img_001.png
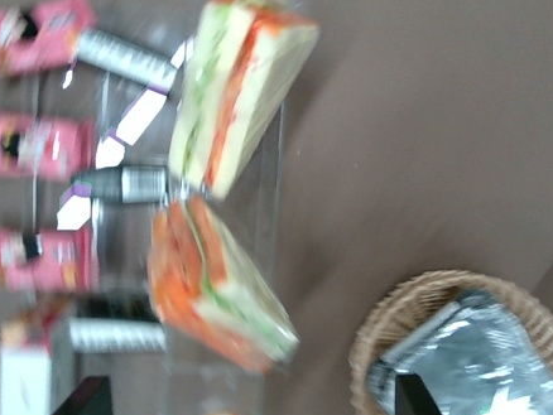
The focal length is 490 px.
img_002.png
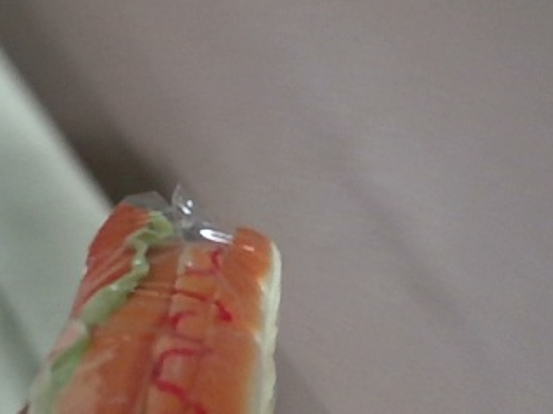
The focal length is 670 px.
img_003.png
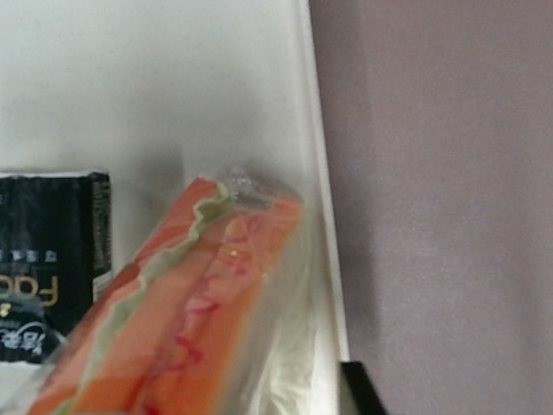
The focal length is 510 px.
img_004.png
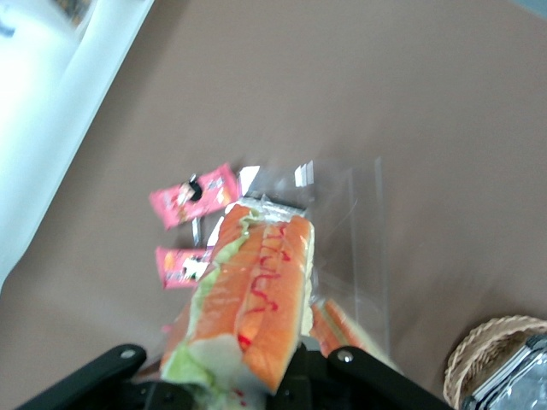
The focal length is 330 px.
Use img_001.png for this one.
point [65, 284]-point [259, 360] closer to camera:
point [259, 360]
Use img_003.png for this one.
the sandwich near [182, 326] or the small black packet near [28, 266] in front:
sandwich
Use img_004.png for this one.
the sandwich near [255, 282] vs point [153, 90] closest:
sandwich near [255, 282]
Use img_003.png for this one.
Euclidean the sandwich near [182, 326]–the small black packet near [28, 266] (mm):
88
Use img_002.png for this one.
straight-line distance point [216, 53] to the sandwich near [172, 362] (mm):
179
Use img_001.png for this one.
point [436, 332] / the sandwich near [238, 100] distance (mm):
334
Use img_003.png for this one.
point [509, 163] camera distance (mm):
203
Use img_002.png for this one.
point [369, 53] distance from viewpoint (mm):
276
